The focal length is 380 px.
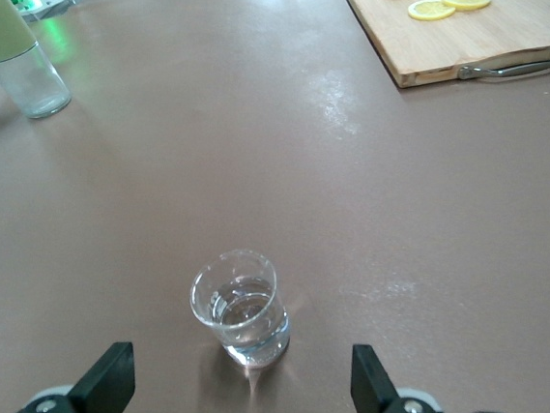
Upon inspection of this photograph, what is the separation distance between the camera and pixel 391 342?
219mm

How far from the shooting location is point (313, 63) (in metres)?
0.48

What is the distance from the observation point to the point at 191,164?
1.250 feet

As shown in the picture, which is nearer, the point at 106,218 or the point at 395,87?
the point at 106,218

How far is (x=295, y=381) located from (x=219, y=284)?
2.99 inches

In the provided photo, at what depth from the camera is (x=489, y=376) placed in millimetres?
197

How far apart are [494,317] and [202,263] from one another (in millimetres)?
199

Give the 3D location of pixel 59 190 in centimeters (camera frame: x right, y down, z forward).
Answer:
(-22.9, -1.7, 39.3)

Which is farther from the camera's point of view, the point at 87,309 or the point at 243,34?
the point at 243,34

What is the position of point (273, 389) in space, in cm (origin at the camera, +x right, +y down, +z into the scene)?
(-0.1, 10.6, 21.3)

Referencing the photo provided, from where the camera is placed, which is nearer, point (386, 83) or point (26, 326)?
point (26, 326)

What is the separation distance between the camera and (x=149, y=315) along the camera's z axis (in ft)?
0.86

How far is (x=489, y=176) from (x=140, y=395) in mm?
297

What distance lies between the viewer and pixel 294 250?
11.03 inches

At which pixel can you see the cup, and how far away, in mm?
[241,307], 241 mm

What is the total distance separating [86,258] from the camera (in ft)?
1.03

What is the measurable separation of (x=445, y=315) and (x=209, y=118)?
1.068 feet

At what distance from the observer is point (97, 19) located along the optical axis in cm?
81.1
